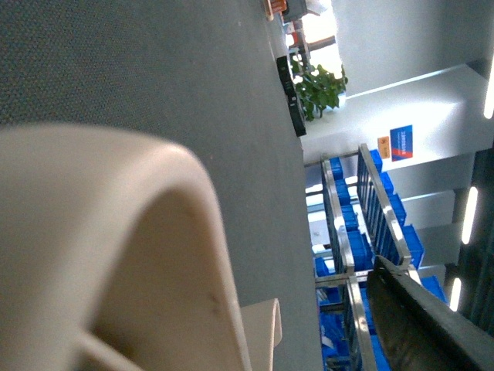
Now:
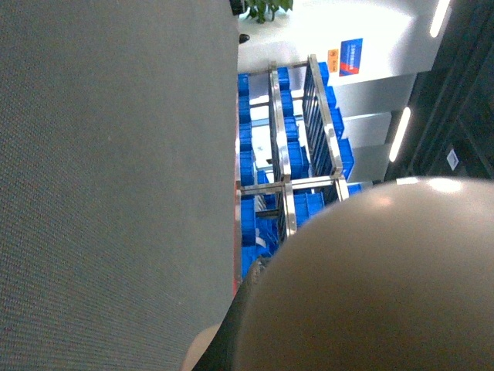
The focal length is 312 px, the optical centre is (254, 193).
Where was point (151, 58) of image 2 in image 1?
[262, 240]
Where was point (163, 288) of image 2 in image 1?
out of view
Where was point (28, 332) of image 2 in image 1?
out of view
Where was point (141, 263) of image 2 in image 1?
out of view
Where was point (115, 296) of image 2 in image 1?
out of view
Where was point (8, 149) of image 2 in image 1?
out of view
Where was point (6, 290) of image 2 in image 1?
out of view
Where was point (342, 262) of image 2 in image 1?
out of view
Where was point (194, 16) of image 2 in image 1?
[278, 171]
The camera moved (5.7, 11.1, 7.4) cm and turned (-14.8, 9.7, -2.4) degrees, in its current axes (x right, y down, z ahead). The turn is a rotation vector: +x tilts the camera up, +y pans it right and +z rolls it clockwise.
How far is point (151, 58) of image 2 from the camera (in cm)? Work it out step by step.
In image 1: (262, 240)
Lens distortion: small
Corrected for the turn = (262, 240) rotated by (14.8, -9.7, 2.4) degrees = (208, 158)
Parallax in y = 158 − 58 = 100 px
Pixels from centre = 158 − 193 = -35 px
Depth = (focal length × move down − pixels from centre × move ahead) ÷ parallax = (312 × 11.1 − (-35) × 7.4) ÷ 100 = (3463.2 − (-259)) ÷ 100 = 3722.2 ÷ 100 = 37.2 cm
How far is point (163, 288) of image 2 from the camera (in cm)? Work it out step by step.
In image 1: out of view, so can't triangulate
Depth by eye ≈ 32.3 cm
